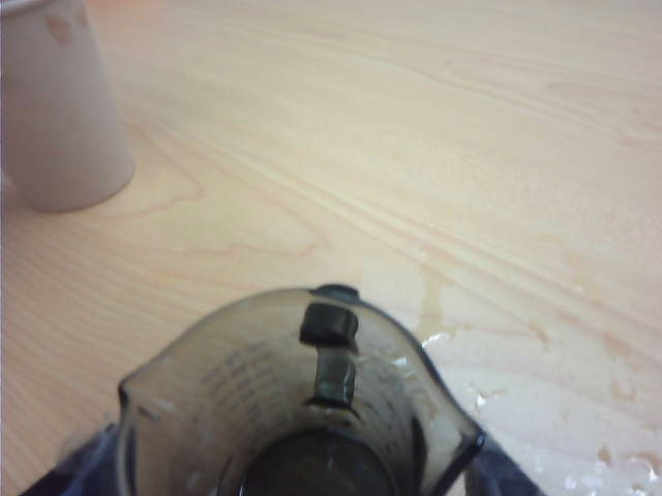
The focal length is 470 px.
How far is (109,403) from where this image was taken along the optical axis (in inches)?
6.10

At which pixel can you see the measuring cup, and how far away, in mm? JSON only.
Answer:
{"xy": [301, 413], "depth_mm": 138}

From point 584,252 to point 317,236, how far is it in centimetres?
11.0

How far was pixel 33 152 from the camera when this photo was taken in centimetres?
19.7

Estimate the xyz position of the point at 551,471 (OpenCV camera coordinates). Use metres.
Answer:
(0.061, 0.064, 0.134)

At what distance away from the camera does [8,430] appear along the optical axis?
150mm

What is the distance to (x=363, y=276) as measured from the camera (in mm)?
187

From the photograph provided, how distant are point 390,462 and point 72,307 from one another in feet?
0.441

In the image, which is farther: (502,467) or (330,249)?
(330,249)

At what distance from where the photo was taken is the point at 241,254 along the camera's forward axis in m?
0.200

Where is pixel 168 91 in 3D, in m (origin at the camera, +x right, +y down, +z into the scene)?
(-0.109, -0.100, 0.306)

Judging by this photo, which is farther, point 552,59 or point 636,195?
point 552,59

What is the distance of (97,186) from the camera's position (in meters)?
0.222

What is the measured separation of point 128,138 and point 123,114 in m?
0.030

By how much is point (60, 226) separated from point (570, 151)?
9.83 inches

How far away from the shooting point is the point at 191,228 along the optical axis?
8.35 inches

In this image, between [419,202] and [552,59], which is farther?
[552,59]

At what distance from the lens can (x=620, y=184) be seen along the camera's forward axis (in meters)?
0.219
